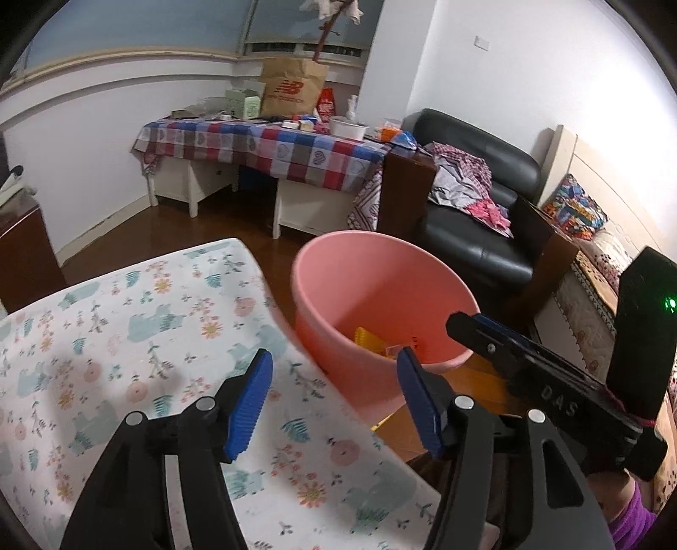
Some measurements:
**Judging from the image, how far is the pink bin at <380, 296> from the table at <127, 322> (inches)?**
Roughly 13.9 in

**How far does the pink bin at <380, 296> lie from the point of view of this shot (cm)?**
Roughly 41.0 cm

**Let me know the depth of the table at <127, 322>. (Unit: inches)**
Roughly 8.1 in

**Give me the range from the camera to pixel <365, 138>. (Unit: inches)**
Roughly 43.5 in

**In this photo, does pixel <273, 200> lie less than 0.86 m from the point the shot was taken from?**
No

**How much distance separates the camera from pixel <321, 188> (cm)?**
Roughly 101.5 cm

